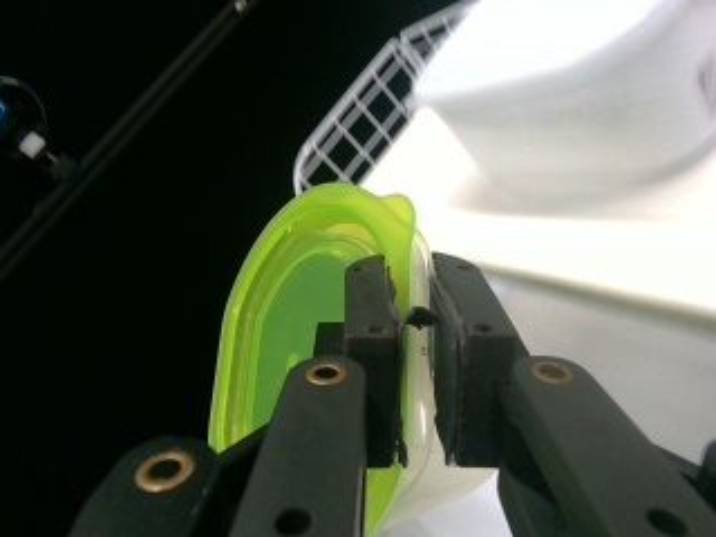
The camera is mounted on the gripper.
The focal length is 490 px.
distance from camera to point (209, 316)	125 cm
distant one of point (482, 439), point (168, 262)	point (168, 262)
depth reading for point (558, 385)	7 cm
point (287, 30) z-depth	124 cm
